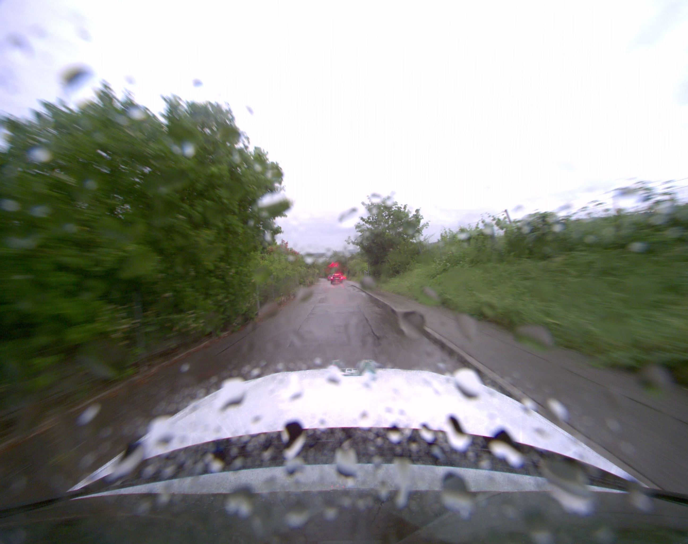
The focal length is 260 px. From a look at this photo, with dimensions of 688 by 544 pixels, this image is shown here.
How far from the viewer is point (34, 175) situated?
2439 millimetres

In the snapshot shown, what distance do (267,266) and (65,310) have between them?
30.3 feet

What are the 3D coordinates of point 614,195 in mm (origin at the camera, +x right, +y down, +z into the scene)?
(5410, -1511, 5252)

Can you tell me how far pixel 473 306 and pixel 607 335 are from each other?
3.29m

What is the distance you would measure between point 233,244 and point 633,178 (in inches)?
328

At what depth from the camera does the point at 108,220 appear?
130 inches

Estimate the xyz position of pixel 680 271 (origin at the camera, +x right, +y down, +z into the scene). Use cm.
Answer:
(492, 1, 382)

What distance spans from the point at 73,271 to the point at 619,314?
7.70m

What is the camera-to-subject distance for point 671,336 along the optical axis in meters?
3.05

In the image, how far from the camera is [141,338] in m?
4.39

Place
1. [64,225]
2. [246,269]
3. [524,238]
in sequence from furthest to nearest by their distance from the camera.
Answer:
[524,238] → [246,269] → [64,225]

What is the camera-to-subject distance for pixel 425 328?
612 cm

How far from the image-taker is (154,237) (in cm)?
399

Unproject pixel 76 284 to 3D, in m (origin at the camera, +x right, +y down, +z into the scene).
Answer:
(-2.85, 0.14, 2.68)

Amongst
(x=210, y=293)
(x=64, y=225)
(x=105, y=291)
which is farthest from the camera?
(x=210, y=293)

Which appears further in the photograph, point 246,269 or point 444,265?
point 444,265

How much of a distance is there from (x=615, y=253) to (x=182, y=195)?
349 inches

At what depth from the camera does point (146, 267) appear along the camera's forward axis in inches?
130

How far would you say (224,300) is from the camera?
6105 millimetres

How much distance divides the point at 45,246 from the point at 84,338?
1003 millimetres

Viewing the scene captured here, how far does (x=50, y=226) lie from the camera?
2.66m

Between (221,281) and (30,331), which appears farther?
(221,281)

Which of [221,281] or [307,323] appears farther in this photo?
[307,323]
